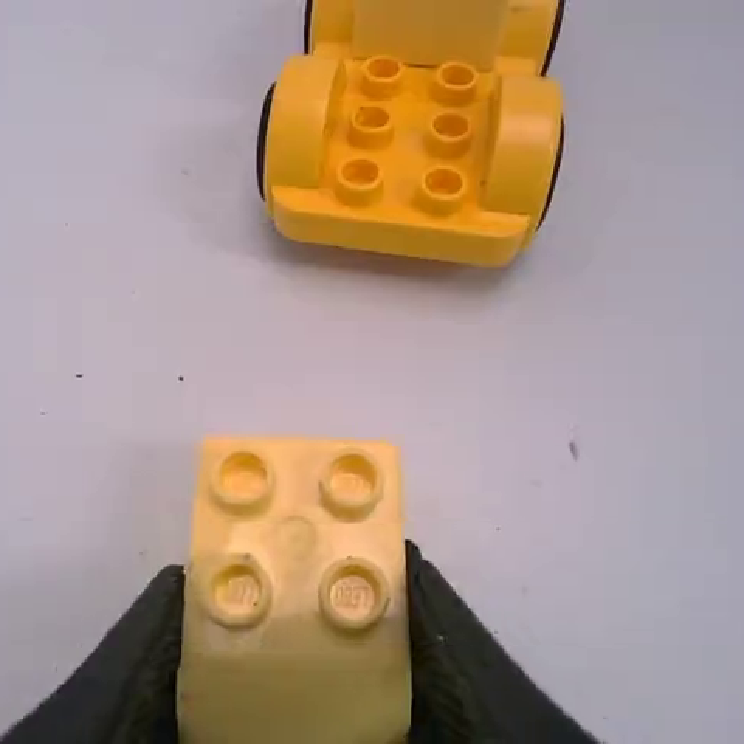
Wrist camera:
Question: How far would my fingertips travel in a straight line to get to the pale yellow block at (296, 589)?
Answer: approximately 1.0 cm

